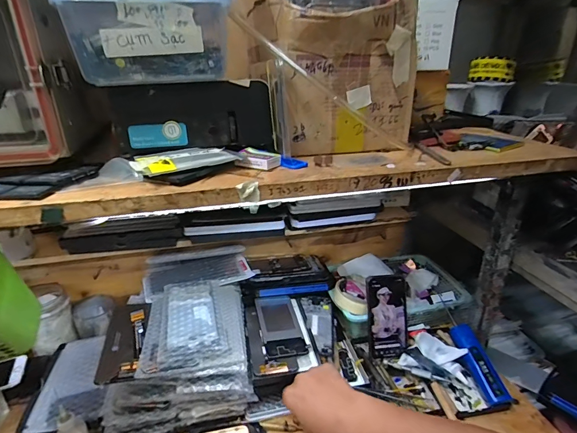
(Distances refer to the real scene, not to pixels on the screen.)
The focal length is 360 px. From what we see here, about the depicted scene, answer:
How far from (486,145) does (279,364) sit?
42.4cm

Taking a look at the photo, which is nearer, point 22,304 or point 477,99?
point 22,304

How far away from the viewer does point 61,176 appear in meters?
0.34

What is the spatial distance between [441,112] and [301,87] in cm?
27.5

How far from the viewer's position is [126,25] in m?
0.33

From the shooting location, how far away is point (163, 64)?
0.35 meters

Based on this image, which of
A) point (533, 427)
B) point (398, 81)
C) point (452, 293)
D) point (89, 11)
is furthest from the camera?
point (452, 293)

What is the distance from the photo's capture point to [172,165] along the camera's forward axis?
1.163 feet

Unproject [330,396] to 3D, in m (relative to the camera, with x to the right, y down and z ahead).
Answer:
(0.055, 0.229, 0.452)

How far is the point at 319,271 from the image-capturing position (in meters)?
0.71

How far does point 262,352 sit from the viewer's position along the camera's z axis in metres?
0.57

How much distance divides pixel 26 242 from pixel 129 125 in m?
0.35

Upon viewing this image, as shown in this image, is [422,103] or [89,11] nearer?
[89,11]

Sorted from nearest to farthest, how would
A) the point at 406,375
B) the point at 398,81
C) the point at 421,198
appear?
the point at 398,81 < the point at 406,375 < the point at 421,198

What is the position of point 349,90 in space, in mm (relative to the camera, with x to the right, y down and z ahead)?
(71, -146, 410)

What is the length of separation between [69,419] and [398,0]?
2.066ft

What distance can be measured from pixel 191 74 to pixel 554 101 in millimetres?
765

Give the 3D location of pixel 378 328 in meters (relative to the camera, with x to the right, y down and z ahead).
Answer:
(0.161, 0.199, 0.630)

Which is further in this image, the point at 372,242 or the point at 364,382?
the point at 372,242

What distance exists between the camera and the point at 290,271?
0.71 metres

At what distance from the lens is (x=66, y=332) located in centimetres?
65.2

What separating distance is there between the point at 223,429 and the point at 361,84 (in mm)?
498

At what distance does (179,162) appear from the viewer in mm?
362
